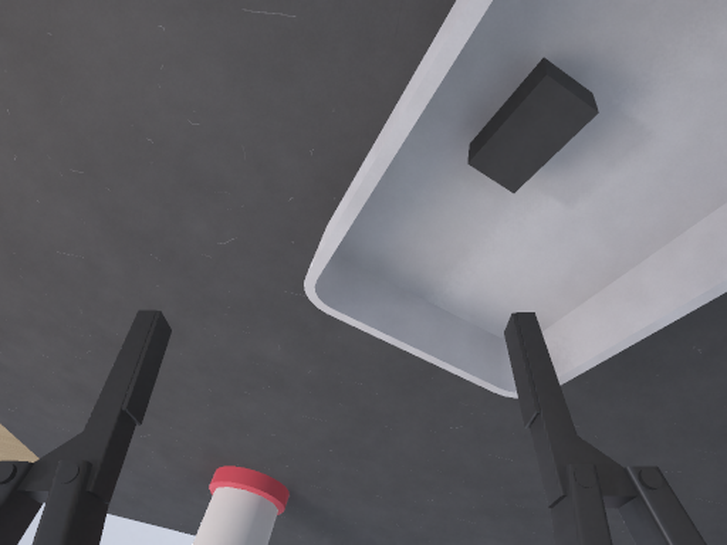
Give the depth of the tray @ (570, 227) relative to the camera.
21 cm
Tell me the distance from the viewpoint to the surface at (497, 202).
21 cm
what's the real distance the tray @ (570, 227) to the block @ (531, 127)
6 cm
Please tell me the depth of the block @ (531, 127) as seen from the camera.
16 cm
